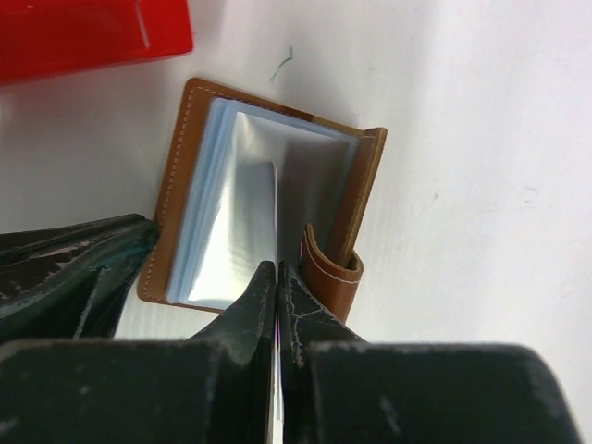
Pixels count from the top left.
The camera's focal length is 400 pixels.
From the look of it, the spot at pixel (55, 325) is 11.7 cm from the camera.
The distance from the camera to the spot at pixel (476, 106) is 20.8 cm.
Along the camera's viewing axis, the spot at pixel (231, 202) is 17.9 cm out.
The depth of the spot at pixel (169, 217) is 17.7 cm.
The distance from the camera to the spot at pixel (172, 293) is 18.6 cm.
The depth of the spot at pixel (115, 92) is 16.0 cm.
From where the picture was taken, the spot at pixel (220, 149) is about 17.2 cm away.
Measured point to point, the spot at pixel (172, 293) and the spot at pixel (476, 106) are 17.9 cm apart.
